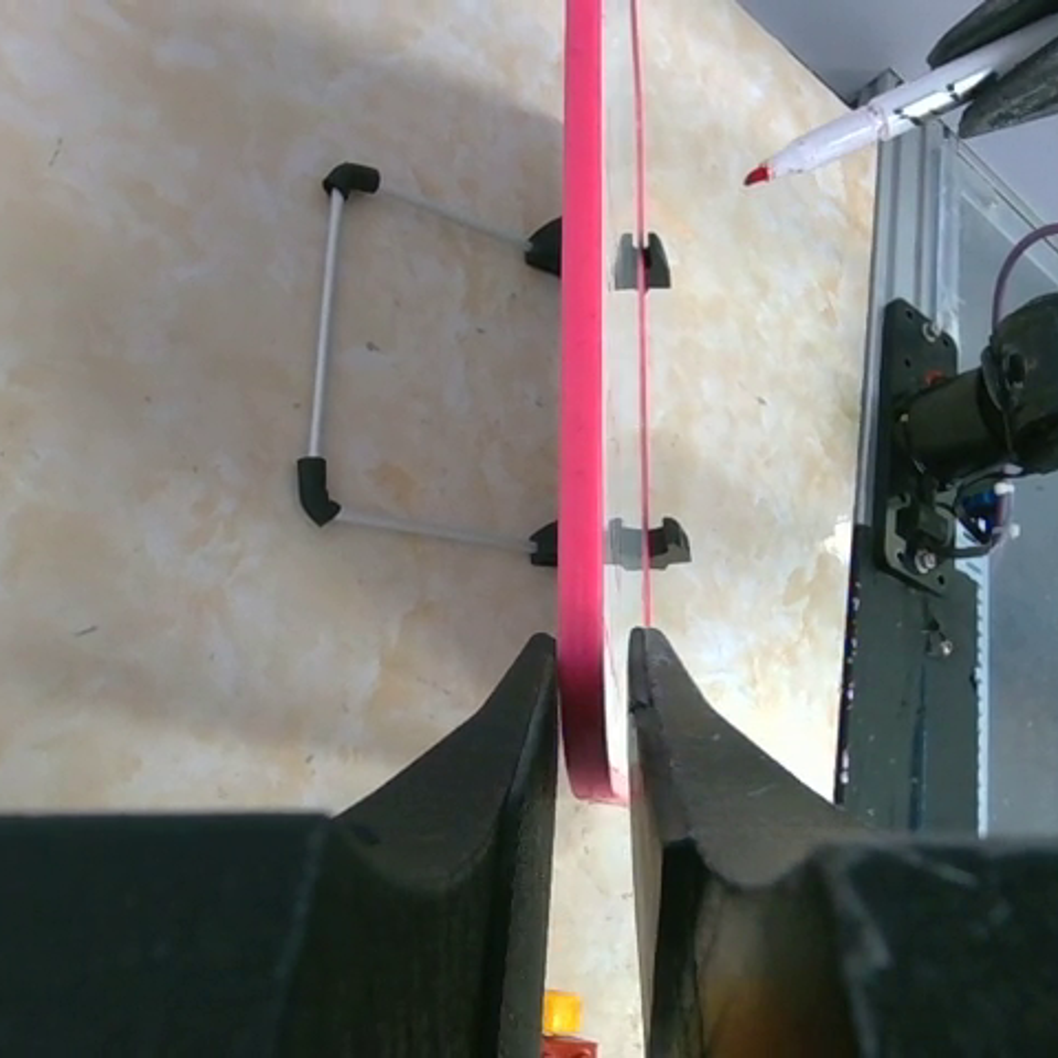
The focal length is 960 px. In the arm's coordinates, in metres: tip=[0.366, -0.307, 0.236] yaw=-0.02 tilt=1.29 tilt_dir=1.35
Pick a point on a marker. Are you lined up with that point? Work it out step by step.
Marker: at (926, 98)
Going straight down, the gripper lands at: (231, 775)
Offset right in the picture ≈ 0.075 m
Offset up in the picture ≈ 0.135 m
Picture right, in the arm's axes = (cos(yaw), sin(yaw)) = (cos(-0.02), sin(-0.02)) = (1.000, -0.020)
Picture up, in the arm's axes = (-sin(yaw), cos(yaw)) = (0.020, 1.000)
Move = offset right · picture right + offset up · picture up = 0.075 · (1.000, -0.020) + 0.135 · (0.020, 1.000) = (0.078, 0.134) m
Goal = tip + move = (0.366, -0.307) + (0.078, 0.134) = (0.444, -0.173) m
Distance to move = √(0.078² + 0.134²) = 0.155 m
Lined up (within 0.02 m)? 0.155 ≥ 0.02, so no
